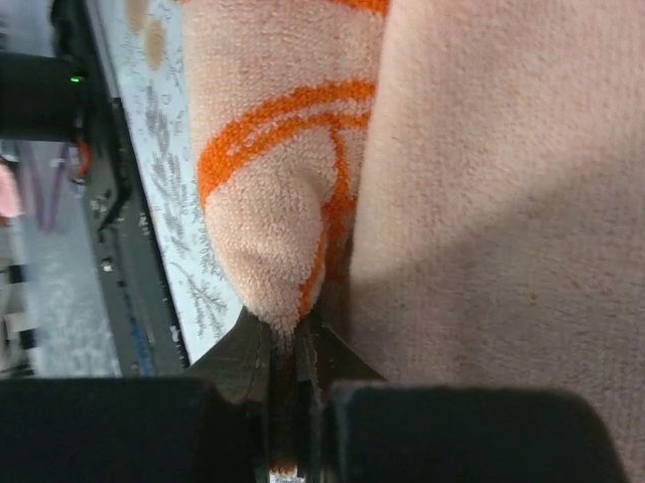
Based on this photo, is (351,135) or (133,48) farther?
(133,48)

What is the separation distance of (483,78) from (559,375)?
0.217ft

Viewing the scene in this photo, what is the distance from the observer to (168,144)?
0.248 metres

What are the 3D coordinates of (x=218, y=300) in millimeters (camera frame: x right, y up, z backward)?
(-55, -31, -225)

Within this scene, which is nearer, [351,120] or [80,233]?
[351,120]

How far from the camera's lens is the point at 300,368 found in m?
0.084

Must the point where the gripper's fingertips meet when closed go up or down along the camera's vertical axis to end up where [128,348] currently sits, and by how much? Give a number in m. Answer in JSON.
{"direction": "down", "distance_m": 0.063}

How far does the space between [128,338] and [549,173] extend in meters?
0.309

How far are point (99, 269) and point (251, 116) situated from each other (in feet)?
0.966

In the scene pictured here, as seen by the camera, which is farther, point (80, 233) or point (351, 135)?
point (80, 233)

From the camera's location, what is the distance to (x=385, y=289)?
0.119 metres

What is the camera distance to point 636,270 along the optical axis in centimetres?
8.5

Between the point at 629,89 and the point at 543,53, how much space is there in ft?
0.057

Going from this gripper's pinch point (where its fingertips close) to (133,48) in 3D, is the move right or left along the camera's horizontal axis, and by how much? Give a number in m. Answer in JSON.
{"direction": "left", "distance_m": 0.109}

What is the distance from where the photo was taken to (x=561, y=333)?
0.310 feet

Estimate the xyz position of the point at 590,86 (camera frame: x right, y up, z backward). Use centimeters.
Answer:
(5.1, 3.0, -8.7)

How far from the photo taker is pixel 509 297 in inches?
3.99

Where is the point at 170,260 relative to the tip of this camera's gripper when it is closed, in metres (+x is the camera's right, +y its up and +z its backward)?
(-0.081, 0.008, -0.113)

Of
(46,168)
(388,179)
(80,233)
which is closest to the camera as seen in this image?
(388,179)

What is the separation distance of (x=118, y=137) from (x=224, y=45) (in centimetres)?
22.3

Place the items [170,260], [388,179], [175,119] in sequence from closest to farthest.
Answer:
[388,179], [175,119], [170,260]

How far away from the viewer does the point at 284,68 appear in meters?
0.115

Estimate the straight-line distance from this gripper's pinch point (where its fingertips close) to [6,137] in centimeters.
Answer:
27.7

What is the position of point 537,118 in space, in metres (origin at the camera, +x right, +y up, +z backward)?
(0.044, 0.025, -0.094)

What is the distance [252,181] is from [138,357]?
0.811 ft

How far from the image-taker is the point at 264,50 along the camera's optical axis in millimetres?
115

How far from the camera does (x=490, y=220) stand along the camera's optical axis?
0.336 feet
